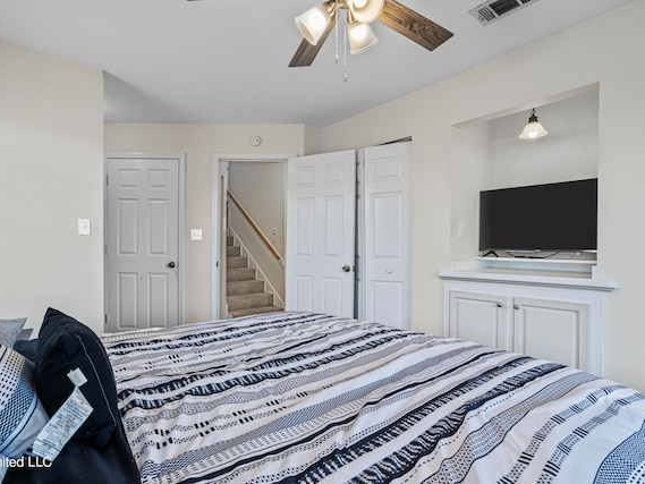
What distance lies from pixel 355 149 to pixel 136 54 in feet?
6.99

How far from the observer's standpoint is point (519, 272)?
2.81 m

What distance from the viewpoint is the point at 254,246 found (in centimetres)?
579

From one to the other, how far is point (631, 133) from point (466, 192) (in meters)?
1.19

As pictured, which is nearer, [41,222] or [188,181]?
[41,222]

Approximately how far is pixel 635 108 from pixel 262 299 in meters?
4.43

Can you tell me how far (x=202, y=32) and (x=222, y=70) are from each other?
54 cm

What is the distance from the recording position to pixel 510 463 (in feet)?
2.49

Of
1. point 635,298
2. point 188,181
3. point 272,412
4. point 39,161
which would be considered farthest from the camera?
point 188,181

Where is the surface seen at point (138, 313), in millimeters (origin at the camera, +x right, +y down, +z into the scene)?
(-2026, 787, 4033)

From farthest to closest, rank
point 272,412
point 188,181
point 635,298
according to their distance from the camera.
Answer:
point 188,181, point 635,298, point 272,412

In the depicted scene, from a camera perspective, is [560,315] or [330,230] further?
[330,230]

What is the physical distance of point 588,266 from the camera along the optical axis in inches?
96.3

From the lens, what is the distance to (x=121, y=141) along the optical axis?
13.2 feet

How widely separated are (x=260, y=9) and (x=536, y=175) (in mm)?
2476

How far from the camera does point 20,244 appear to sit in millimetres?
2389

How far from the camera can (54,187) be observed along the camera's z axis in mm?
2534

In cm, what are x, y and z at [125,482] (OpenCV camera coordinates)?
(-37, 45, 68)

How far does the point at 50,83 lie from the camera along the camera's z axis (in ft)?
8.31

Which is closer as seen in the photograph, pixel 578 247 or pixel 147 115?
pixel 578 247

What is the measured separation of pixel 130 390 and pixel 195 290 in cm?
304

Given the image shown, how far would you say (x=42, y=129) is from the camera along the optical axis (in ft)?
8.13

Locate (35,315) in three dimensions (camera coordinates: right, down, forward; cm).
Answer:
(-192, 49, 244)
